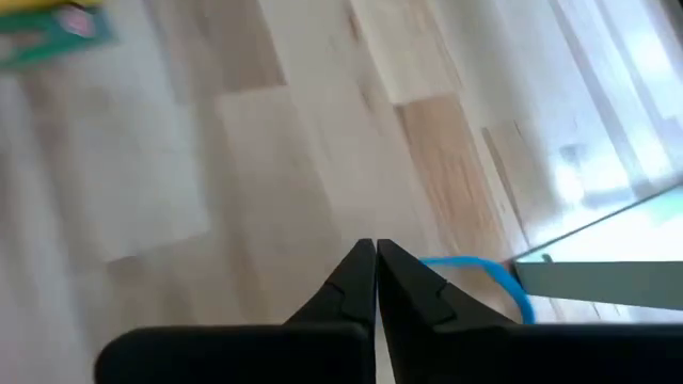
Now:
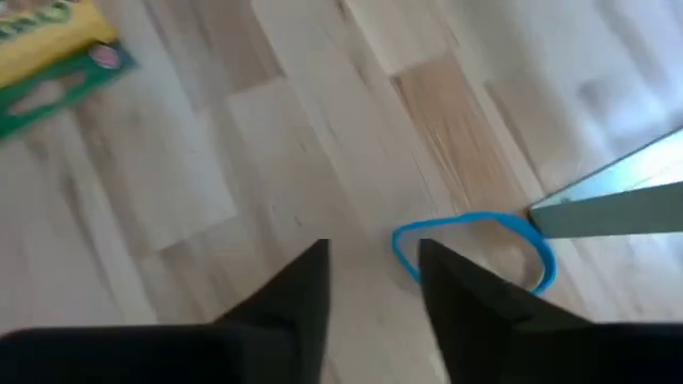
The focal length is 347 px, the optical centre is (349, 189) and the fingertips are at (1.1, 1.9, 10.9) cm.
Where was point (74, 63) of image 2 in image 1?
[33, 20]
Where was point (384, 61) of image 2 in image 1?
[390, 89]
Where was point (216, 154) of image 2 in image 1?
[194, 157]
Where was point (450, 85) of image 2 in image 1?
[451, 125]
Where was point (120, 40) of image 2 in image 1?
[100, 5]
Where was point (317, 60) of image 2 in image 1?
[322, 75]
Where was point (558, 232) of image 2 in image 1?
[537, 289]
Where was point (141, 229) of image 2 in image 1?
[86, 236]
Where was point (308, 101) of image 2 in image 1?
[307, 117]
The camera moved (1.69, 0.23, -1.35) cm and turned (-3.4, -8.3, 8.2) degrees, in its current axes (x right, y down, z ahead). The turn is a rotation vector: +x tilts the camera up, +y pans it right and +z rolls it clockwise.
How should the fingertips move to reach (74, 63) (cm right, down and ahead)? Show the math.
Same point in image 1: (33, 20)
Lens distortion: small, but the shift is too small to rely on once the turn is undone
Depth by eye ≈ 14.3 cm
Right of the camera ≈ -11.6 cm
Down from the camera ≈ -5.3 cm
From the fingertips = (right, down, depth) - fingertips = (-11.6, -5.3, 14.3) - (1.1, 1.9, 10.9) = (-12.7, -7.2, 3.4) cm
Between the fingers? no
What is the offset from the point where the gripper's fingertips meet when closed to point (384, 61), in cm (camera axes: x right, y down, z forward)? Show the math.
Same point in image 1: (390, 89)
Lens distortion: small
With the camera's turn undone = (390, 89) rotated by (3.4, 8.3, -8.2) degrees = (426, 55)
Disparity in x = 426 - 384 = 42 px
Pixels from centre = 426 - 349 = 77 px
Depth = (focal length × move right - pixels from centre × move ahead) / disparity = (347 × 1.69 - 77 × (-1.35)) / 42 = (586.43 - (-103.95)) / 42 = 690.38 / 42 = 16.4 cm
Right of the camera = (x - centre x) × depth / focal length = (384 - 349) × 16.4 / 347 = 1.7 cm
Down from the camera = (y - centre y) × depth / focal length = (61 - 189) × 16.4 / 347 = -6.0 cm
From the fingertips = (right, down, depth) - fingertips = (1.7, -6.0, 16.4) - (1.1, 1.9, 10.9) = (0.6, -7.9, 5.5) cm
Between the fingers? no
